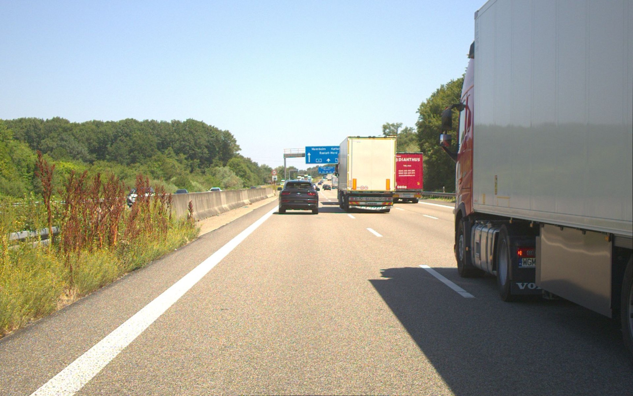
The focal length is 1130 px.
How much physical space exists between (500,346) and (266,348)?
2178 millimetres

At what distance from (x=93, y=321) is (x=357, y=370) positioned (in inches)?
157

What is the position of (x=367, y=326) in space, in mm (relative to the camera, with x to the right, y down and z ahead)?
(553, 1385, 11859)

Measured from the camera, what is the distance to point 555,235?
42.7 ft

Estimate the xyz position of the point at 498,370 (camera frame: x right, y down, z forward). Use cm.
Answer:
(150, 142, 918)

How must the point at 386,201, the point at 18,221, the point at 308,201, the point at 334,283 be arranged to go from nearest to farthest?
the point at 18,221 < the point at 334,283 < the point at 308,201 < the point at 386,201

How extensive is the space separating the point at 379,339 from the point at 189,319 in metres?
2.44

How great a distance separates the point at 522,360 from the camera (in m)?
9.70

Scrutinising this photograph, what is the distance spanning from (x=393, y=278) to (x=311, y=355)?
7.96 m

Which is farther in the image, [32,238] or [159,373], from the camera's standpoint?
[32,238]

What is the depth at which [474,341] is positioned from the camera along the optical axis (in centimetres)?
1082

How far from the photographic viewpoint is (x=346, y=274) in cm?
1861

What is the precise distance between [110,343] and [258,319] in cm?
235

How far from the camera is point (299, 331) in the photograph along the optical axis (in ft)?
37.3

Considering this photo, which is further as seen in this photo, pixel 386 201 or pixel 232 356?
pixel 386 201

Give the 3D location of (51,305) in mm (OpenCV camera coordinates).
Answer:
(-2996, 1259, 12871)

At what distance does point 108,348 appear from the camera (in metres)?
10.2

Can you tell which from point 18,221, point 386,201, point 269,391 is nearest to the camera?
point 269,391

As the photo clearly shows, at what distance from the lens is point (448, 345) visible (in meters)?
10.6

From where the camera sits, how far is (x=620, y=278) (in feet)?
31.4

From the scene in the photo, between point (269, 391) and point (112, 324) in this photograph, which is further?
point (112, 324)

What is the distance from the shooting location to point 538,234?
1308 cm

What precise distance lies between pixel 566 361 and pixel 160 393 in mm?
3619
